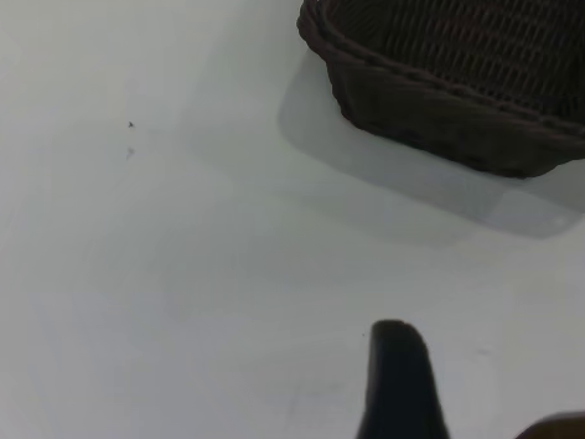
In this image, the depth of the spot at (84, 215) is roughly 463 millimeters.
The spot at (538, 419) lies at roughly 413 millimeters from the camera.
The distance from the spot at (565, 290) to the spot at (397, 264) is 96 millimeters.
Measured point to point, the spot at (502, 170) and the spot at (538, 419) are 146 millimeters apart.
